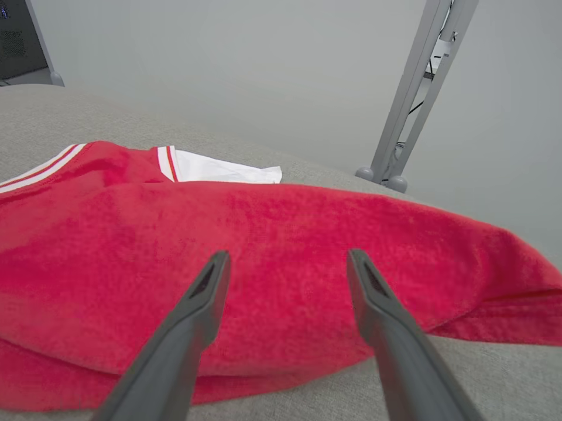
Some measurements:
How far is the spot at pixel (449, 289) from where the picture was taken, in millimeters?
Somewhere near 130 mm.
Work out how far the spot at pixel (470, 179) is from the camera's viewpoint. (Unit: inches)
Roughly 22.1 in from the viewpoint.
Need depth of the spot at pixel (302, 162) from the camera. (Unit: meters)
Roughly 0.374 m from the viewpoint.
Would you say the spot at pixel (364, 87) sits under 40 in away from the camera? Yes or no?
yes
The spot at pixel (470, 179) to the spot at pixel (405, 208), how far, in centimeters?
Just about 51.9 cm.
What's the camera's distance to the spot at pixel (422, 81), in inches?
The spot at pixel (422, 81) sits about 20.5 in away.
